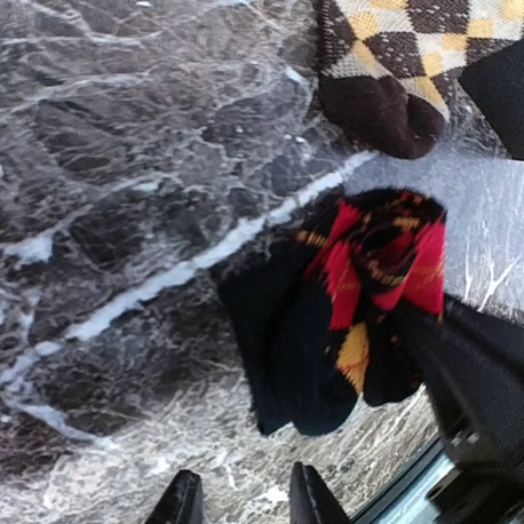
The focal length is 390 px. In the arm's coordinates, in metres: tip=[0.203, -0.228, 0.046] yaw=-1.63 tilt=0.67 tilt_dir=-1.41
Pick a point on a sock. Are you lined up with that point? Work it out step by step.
Sock: at (393, 56)
Going straight down, the gripper lands at: (176, 419)
Gap right in the image: about 0.098 m
Gap up in the image: about 0.124 m
Image right, in the arm's axes = (cos(yaw), sin(yaw)) = (cos(-1.63), sin(-1.63)) = (-0.059, -0.998)
Image up, in the arm's axes = (-sin(yaw), cos(yaw)) = (0.998, -0.059)
Move = gap right * image right + gap up * image up = 0.098 * (-0.059, -0.998) + 0.124 * (0.998, -0.059) = (0.118, -0.105) m
Goal = tip + move = (0.203, -0.228) + (0.118, -0.105) = (0.321, -0.333) m
Distance to move = sqrt(0.118^2 + (-0.105)^2) = 0.158 m
Lined up (within 0.02 m)? 0.158 >= 0.02, so no
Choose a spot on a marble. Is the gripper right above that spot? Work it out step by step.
Marble: at (93, 157)
Going straight down, the gripper lands at: (176, 419)
Gap right in the image: about -0.017 m
Gap up in the image: about 0.082 m
Image right, in the arm's axes = (cos(yaw), sin(yaw)) = (cos(-1.63), sin(-1.63)) = (-0.059, -0.998)
Image up, in the arm's axes = (-sin(yaw), cos(yaw)) = (0.998, -0.059)
Move = gap right * image right + gap up * image up = -0.017 * (-0.059, -0.998) + 0.082 * (0.998, -0.059) = (0.083, 0.012) m
Goal = tip + move = (0.203, -0.228) + (0.083, 0.012) = (0.286, -0.216) m
Distance to move = sqrt(0.083^2 + 0.012^2) = 0.084 m
Lined up (within 0.02 m)? 0.084 >= 0.02, so no
